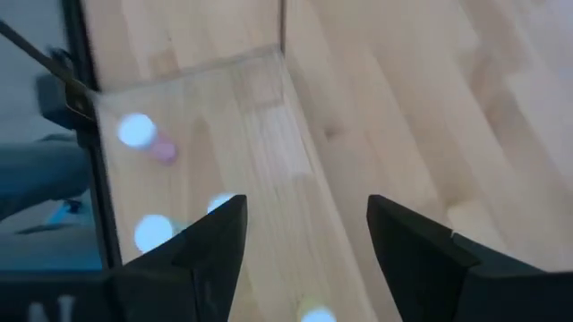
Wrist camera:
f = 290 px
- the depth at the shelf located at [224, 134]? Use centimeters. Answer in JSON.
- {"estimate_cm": 28.4}
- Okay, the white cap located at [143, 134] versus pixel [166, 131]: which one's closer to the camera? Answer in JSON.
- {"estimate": "white cap located at [143, 134]"}
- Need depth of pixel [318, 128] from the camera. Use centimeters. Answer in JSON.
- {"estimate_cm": 33.3}
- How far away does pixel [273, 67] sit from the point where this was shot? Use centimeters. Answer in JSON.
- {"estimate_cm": 30.2}
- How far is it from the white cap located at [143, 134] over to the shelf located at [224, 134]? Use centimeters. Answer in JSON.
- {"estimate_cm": 8.1}
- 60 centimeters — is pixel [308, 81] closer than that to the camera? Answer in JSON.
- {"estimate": true}
